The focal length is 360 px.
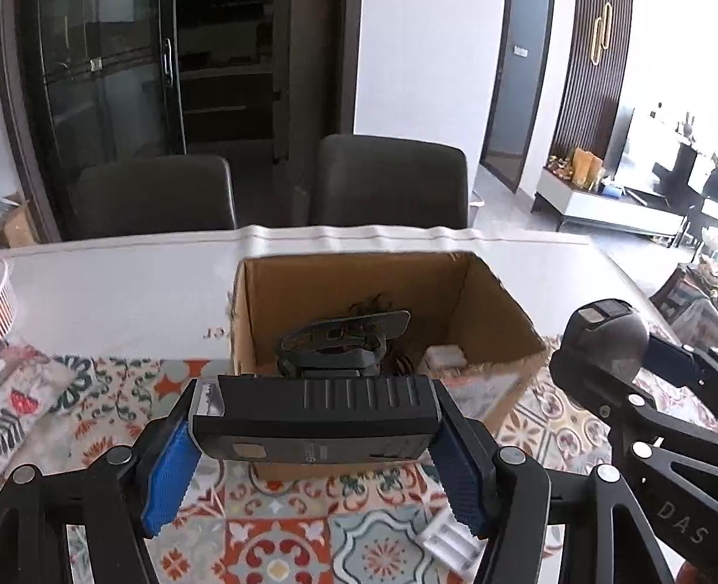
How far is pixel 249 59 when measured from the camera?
8.808ft

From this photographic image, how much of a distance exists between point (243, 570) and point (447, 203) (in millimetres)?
830

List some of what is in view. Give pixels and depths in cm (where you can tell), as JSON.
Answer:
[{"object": "open cardboard box", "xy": [493, 305], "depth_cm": 32.9}, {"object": "strap mount", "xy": [333, 354]}, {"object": "patterned tablecloth", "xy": [277, 562], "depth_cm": 24.1}]

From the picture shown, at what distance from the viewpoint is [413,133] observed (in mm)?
1405

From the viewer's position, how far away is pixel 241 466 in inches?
12.12

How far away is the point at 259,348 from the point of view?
0.376 m

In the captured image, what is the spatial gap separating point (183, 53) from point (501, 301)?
3.556 metres

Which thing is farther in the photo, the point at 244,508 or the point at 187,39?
the point at 187,39

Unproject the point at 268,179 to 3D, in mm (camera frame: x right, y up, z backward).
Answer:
(-651, 830, -2480)

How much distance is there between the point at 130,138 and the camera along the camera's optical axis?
125.7cm

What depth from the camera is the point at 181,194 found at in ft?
2.038

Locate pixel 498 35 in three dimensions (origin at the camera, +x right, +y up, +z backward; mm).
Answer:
(630, 1070, -1147)

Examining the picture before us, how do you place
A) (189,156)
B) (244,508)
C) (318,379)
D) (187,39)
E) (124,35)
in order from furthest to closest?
(187,39)
(124,35)
(189,156)
(244,508)
(318,379)

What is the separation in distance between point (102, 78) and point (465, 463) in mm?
1739

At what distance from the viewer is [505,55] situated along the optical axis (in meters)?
2.915

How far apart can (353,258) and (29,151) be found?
1782 mm

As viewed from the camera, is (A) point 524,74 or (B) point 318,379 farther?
(A) point 524,74

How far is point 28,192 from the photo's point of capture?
111.9cm
